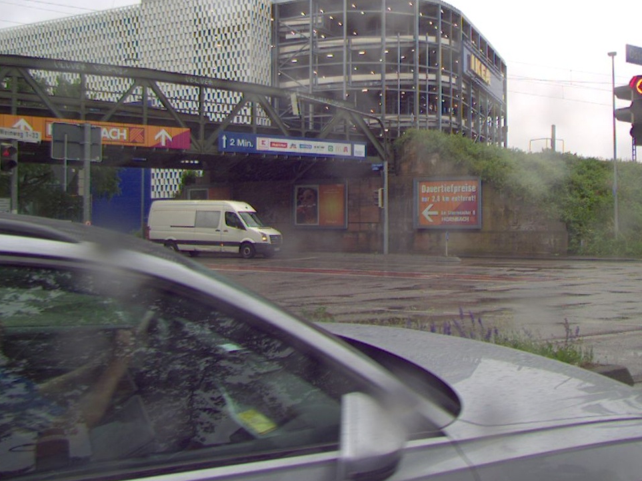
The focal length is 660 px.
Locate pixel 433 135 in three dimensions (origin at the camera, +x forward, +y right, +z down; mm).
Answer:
(37866, 6607, -5922)

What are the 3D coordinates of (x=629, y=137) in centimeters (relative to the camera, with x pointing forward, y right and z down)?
(765, 369, -118)

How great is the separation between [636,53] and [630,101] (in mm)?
532

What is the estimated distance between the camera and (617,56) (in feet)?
24.6

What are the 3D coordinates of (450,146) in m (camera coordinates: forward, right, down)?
(37.26, 7.46, -5.22)

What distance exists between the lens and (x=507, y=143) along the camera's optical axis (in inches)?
1684

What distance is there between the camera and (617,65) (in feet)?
25.1

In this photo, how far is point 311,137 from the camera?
3660cm

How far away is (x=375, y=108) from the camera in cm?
7788

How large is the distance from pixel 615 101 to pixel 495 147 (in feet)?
109

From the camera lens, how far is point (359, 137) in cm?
3810

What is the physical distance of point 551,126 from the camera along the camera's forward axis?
148ft

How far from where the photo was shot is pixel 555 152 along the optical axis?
44.1 meters

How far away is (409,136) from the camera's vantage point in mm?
38476
